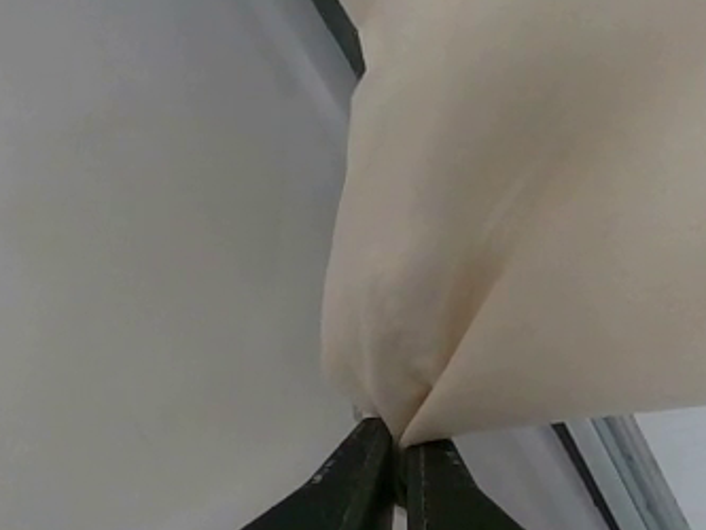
Prompt: Tell me the distance from the viewpoint to the spot at x=94, y=219. Answer in mm.
Response: 307 millimetres

Prompt: The spot at x=204, y=230: less than 400 millimetres from camera? (Y/N)
Response: Y

Prompt: How far from the camera would you say the spot at x=170, y=312 is in mm?
Response: 311 millimetres

Prompt: Which of these is closer to the viewer: the spot at x=272, y=3 or the spot at x=473, y=518?
Response: the spot at x=473, y=518

Prompt: How far back from the lens is the spot at x=172, y=236 in mm?
Response: 296 millimetres

Prompt: distance from camera to the spot at x=145, y=130 in mm?
Response: 285 millimetres

